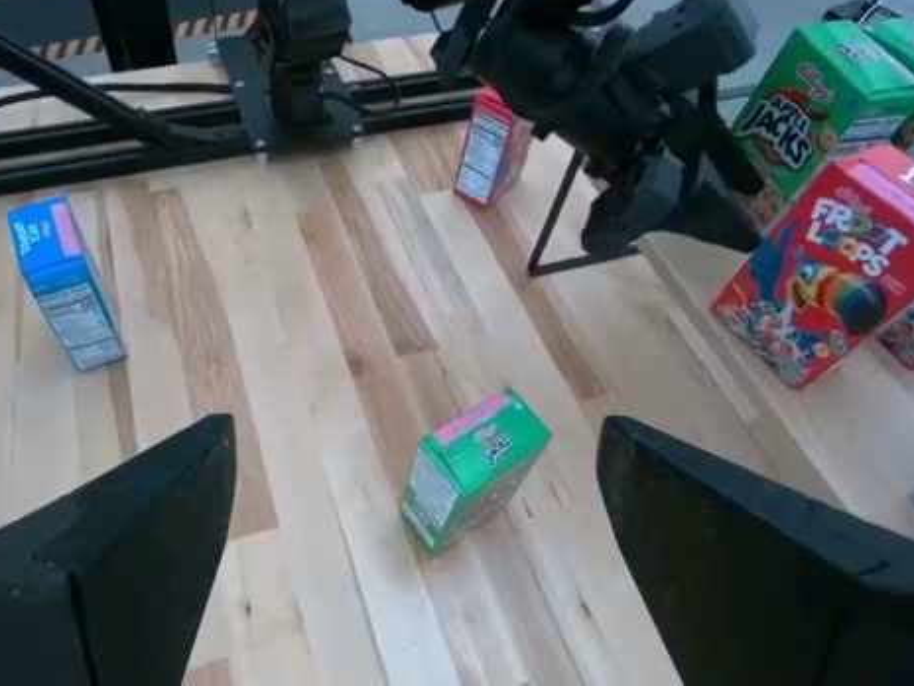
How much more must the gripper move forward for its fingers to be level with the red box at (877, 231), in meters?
roughly 0.214 m
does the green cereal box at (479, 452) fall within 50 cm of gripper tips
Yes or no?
yes
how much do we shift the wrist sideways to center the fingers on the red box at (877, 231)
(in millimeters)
242 mm right
